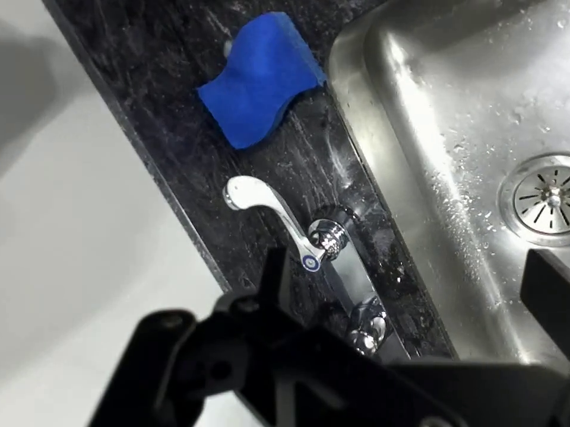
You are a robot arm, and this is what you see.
From the camera's point of view, is the surface at [292, 179] more than 0.99 m away? (Y/N)
N
From the camera's point of view, is the blue sponge @ [263, 80] more than 0.2 m away? (Y/N)
Y
From the camera's point of view, is the sink @ [379, 142] more than 0.63 m away? (Y/N)
N
